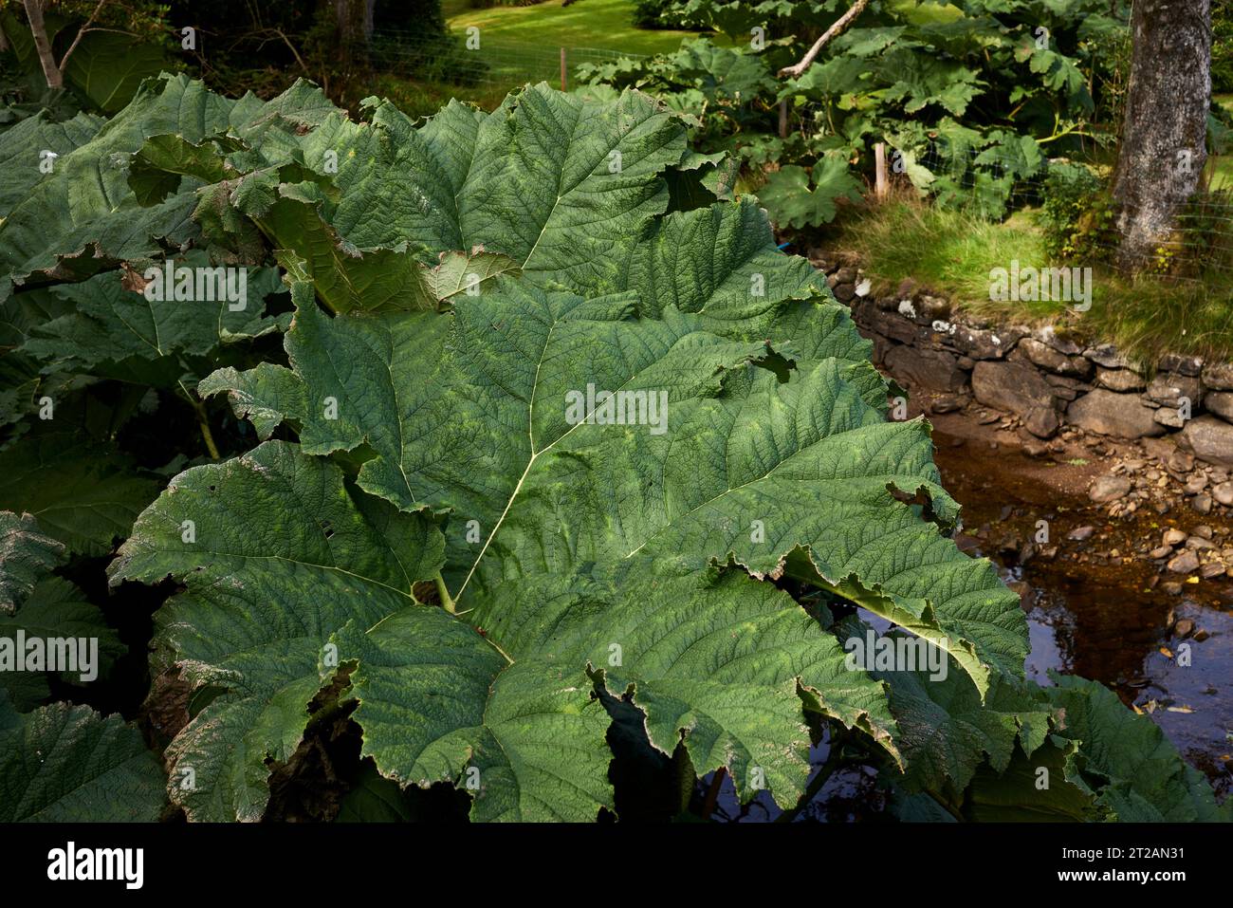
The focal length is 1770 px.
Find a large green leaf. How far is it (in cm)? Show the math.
Position in the image: (639, 479)
Edges: (208, 380), (1015, 602)
Apparent size = sqrt((1015 - 208)^2 + (602 - 380)^2) = 837 px
Real size ≈ 125.0 cm
Depth = focal length * real size / apparent size = 1770 * 125.0 / 837 = 264.3 cm
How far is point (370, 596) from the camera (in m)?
2.57
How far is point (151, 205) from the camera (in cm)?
301.1
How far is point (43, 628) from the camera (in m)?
2.66
